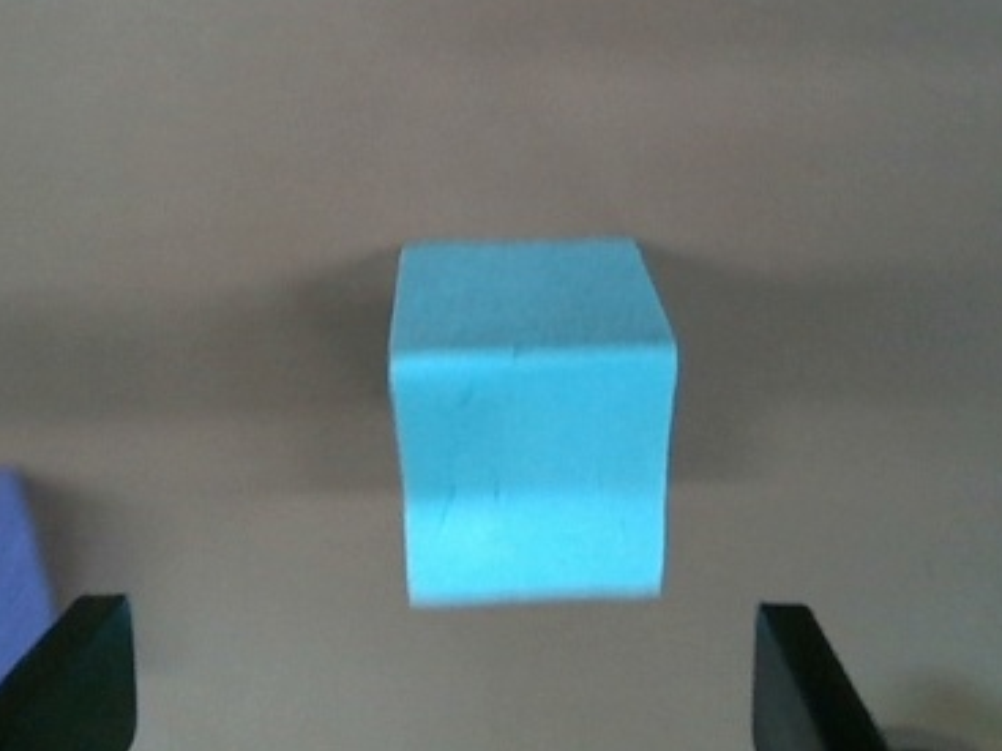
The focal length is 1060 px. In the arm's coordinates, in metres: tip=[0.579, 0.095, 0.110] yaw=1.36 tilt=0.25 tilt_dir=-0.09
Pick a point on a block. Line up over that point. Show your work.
Block: pixel (531, 348)
Where the gripper would land: (458, 427)
Offset right in the image ~ 0.015 m
Offset up in the image ~ 0.016 m
Image right, in the arm's axes = (cos(yaw), sin(yaw)) = (cos(1.36), sin(1.36)) = (0.209, 0.978)
Image up, in the arm's axes = (-sin(yaw), cos(yaw)) = (-0.978, 0.209)
Move = offset right * image right + offset up * image up = 0.015 * (0.209, 0.978) + 0.016 * (-0.978, 0.209) = (-0.013, 0.018) m
Goal = tip + move = (0.579, 0.095) + (-0.013, 0.018) = (0.566, 0.113) m
Distance to move = sqrt((-0.013)**2 + 0.018**2) = 0.022 m
Lined up already (within 0.02 m)? 0.022 >= 0.02, so no
